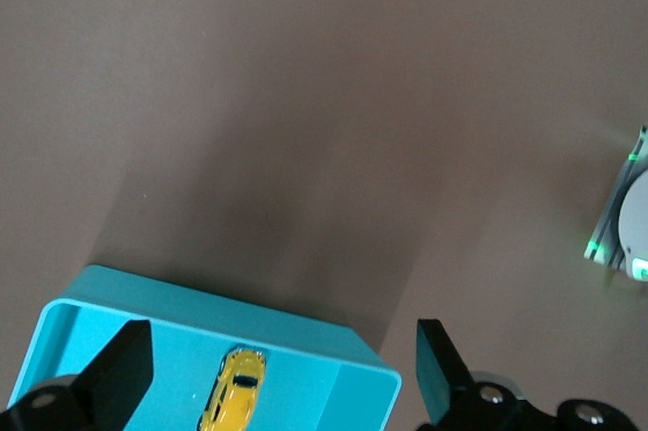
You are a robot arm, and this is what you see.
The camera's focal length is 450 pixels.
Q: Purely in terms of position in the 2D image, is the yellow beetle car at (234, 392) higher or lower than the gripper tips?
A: In the 2D image, the yellow beetle car at (234, 392) appears lower than the gripper tips.
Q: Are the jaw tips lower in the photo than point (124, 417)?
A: No.
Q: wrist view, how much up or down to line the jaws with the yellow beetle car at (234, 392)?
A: Nudge it 19.4 cm down.
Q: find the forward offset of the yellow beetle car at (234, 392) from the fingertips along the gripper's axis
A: About 26.3 cm along the axis.
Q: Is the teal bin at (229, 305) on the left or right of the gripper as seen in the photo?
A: Left!
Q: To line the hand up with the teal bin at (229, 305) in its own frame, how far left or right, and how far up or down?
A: It's 7.4 cm left and 11.0 cm down in the gripper's frame.
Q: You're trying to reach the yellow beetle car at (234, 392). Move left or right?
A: Left, I think.
